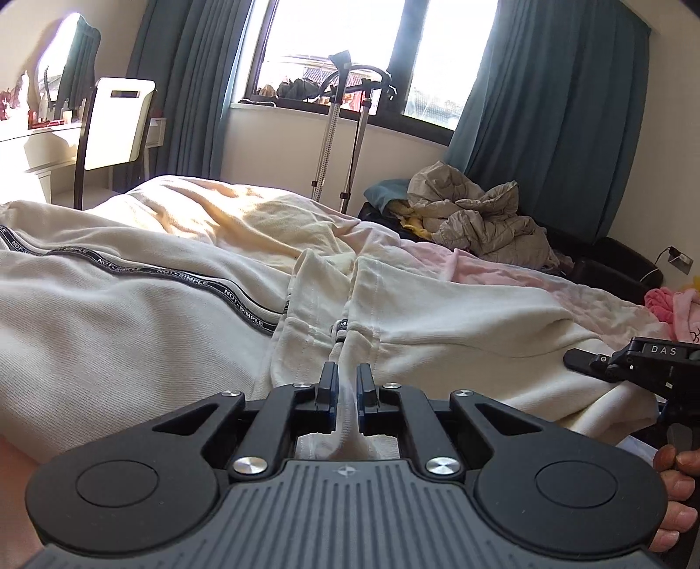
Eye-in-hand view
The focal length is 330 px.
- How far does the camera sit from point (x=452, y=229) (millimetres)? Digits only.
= 1175
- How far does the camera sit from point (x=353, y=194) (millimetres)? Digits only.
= 1638
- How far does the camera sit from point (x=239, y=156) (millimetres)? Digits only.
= 1586
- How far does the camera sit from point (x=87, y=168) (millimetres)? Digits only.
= 831
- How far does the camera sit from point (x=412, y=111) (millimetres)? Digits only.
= 1613
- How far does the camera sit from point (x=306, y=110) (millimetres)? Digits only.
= 1525
